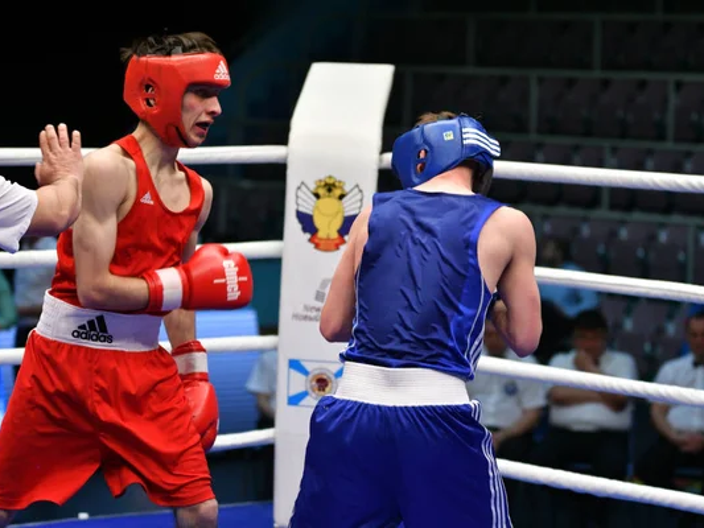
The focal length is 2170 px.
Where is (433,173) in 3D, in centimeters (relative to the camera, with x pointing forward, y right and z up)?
(441, 17, 18)

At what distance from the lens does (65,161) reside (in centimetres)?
399

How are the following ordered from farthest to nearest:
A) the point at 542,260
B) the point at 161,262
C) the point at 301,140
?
the point at 542,260 > the point at 301,140 > the point at 161,262

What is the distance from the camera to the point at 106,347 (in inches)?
189

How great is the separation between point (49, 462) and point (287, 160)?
145 centimetres

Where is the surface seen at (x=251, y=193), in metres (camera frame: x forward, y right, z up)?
(14.33, -0.66, 0.47)

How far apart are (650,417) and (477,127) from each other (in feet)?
15.0

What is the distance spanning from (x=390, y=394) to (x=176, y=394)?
0.82 metres

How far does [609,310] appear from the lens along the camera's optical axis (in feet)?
38.8

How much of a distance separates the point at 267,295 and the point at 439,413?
743cm

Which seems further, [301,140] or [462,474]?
[301,140]

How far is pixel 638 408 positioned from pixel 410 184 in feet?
16.9

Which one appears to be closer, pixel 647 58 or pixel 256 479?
pixel 256 479

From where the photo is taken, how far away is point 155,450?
4698mm

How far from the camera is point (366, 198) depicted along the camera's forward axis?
19.1ft

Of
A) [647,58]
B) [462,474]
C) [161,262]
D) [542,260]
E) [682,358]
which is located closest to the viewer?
[462,474]

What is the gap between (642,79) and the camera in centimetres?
1386

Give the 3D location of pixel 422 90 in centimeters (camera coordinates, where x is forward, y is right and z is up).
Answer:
(1487, 48, 119)

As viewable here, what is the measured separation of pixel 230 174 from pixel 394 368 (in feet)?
37.7

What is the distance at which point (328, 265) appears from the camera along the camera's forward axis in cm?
591

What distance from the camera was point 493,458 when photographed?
419cm

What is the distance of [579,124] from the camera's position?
45.6ft
